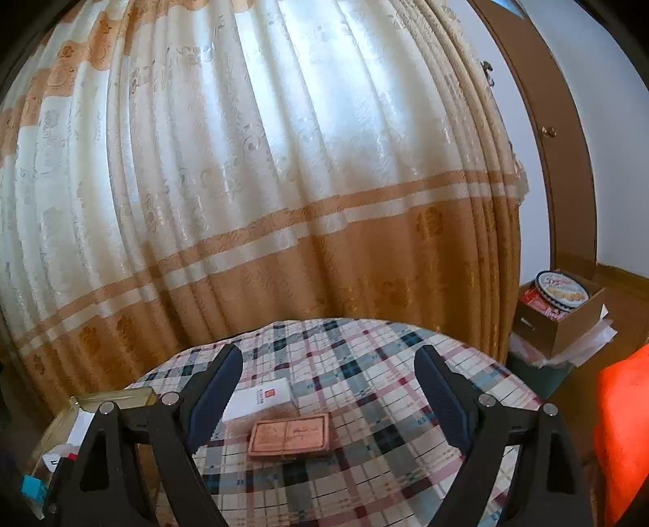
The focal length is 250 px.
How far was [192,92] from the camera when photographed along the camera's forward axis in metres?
0.335

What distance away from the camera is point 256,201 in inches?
15.83

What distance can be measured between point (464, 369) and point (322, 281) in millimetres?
351

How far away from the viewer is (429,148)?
498 millimetres

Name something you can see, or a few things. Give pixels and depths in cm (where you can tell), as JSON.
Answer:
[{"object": "white box", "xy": [260, 399], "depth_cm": 22.3}, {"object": "flat copper-brown box", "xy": [290, 436], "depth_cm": 18.0}, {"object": "biscuit tin", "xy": [562, 292]}, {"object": "round table", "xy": [365, 365], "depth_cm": 26.8}]

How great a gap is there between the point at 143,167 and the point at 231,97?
0.743 ft

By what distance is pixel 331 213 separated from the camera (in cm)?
45.2

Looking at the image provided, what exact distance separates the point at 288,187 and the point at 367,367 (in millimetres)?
370

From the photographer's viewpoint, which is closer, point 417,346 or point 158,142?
point 417,346

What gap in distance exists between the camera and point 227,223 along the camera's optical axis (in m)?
0.420

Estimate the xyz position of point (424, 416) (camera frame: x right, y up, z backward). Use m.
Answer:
(0.082, -0.115, -0.175)

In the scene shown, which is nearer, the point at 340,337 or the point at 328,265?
the point at 340,337

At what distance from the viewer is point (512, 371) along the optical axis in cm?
65.6

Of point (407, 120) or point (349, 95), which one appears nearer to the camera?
point (349, 95)

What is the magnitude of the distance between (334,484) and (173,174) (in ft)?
1.689

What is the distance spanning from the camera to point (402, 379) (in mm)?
226

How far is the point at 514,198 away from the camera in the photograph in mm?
503

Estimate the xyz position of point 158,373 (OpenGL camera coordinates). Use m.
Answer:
(-0.293, -0.162, -0.338)
